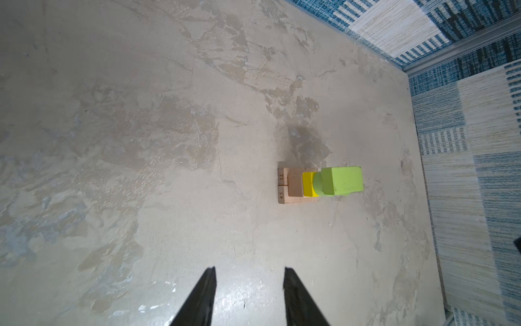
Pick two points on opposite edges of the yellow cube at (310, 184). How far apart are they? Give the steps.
Real span ≈ 3.0 cm
Opposite edges: (309, 172), (311, 196)
Span in the image = sqrt((311 - 309)^2 + (196 - 172)^2) = 24 px
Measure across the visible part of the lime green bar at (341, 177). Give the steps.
Real span ≈ 3.0 cm
Opposite edges: (341, 167), (342, 194)
Span in the image = sqrt((342 - 341)^2 + (194 - 167)^2) = 27 px
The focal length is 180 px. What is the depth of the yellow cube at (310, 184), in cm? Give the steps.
Distance from the camera = focal length * real span / span in the image = 180 * 3.0 / 24 = 22.5 cm
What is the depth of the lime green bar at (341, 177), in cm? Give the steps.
Distance from the camera = focal length * real span / span in the image = 180 * 3.0 / 27 = 20.0 cm
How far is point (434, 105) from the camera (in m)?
0.596
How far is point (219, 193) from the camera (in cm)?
23.1
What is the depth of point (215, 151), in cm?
23.7
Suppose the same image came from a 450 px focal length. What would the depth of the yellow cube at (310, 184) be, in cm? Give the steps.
Distance from the camera = focal length * real span / span in the image = 450 * 3.0 / 24 = 56.2 cm
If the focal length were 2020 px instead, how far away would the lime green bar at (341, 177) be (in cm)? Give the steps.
Distance from the camera = focal length * real span / span in the image = 2020 * 3.0 / 27 = 224.4 cm
